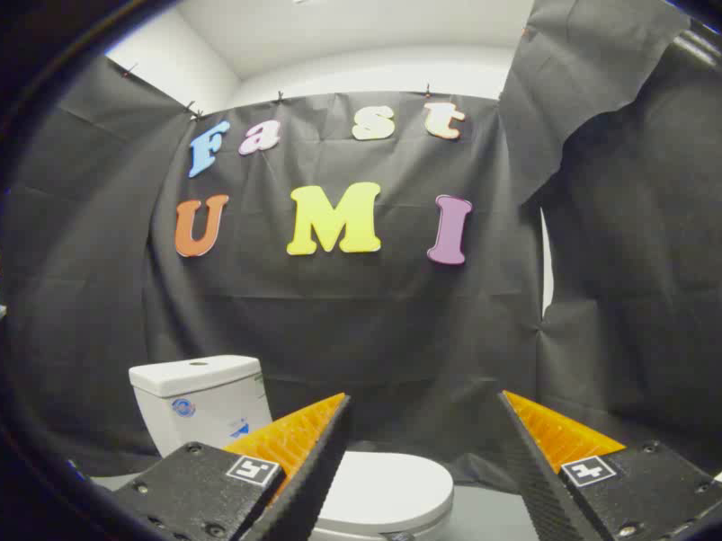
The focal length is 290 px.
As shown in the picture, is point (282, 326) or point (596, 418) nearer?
point (596, 418)

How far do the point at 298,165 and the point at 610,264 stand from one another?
1.305 meters

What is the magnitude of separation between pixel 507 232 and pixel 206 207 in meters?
1.438

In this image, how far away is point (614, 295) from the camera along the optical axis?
49.6 centimetres

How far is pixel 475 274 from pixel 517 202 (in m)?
0.389

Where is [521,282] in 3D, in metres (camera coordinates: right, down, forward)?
(0.601, 0.049, 0.978)

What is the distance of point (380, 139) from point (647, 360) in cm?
139.2

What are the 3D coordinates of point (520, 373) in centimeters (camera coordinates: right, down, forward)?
(61.7, 47.7, 96.0)

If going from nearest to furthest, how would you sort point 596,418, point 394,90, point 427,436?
1. point 596,418
2. point 427,436
3. point 394,90

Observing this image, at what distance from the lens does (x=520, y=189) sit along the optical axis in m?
0.989

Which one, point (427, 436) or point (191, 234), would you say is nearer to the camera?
point (427, 436)

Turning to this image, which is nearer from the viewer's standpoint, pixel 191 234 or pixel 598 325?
pixel 598 325

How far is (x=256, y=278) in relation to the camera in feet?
4.059

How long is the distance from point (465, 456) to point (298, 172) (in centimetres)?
167.0

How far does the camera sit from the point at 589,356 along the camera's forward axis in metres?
0.583

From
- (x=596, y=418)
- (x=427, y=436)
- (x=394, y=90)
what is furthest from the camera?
(x=394, y=90)

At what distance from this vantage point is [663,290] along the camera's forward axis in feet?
1.069

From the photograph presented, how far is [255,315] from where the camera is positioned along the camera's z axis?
122.2 centimetres

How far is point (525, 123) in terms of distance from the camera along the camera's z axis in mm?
890

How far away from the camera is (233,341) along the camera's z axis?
48.15 inches

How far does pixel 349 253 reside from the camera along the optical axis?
1200 millimetres

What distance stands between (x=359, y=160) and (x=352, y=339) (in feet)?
2.943

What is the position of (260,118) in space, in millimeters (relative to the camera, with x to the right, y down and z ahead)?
(-638, -982, 1358)
